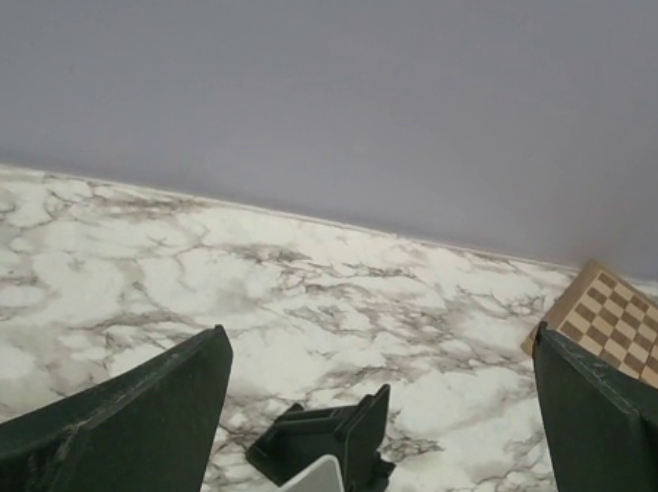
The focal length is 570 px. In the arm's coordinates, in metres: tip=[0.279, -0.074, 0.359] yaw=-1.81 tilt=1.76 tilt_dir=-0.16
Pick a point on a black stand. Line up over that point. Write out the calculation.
Black stand: at (301, 437)
Spot straight below the gripper: below the image
Offset right in the image ~ 0.041 m
Offset up in the image ~ 0.177 m
Image right, in the arm's axes = (cos(yaw), sin(yaw)) = (cos(-1.81), sin(-1.81)) = (-0.237, -0.972)
Image up, in the arm's axes = (-sin(yaw), cos(yaw)) = (0.972, -0.237)
Move = offset right * image right + offset up * image up = 0.041 * (-0.237, -0.972) + 0.177 * (0.972, -0.237) = (0.162, -0.082) m
New position = tip + move = (0.279, -0.074) + (0.162, -0.082) = (0.441, -0.156) m
Length of the move = sqrt(0.162**2 + (-0.082)**2) = 0.182 m
Lined up before moving (within 0.02 m)? 0.182 >= 0.02, so no
